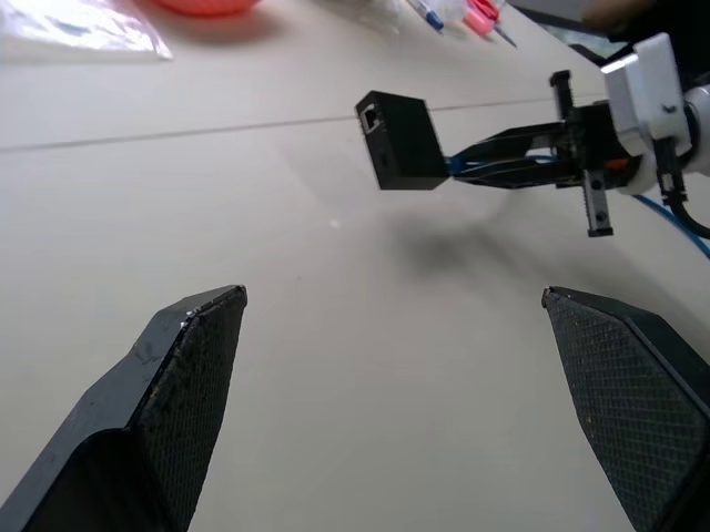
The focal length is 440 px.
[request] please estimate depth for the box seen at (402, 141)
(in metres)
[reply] 0.239 m from the camera.
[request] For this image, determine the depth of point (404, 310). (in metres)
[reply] About 0.233 m from the camera.
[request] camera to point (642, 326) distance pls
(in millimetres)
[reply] Depth: 72 mm.
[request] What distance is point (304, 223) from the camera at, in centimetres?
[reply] I'd estimate 25.0 cm.
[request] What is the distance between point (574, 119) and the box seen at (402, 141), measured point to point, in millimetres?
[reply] roughly 99 mm
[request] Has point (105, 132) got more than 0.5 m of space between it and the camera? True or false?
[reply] false
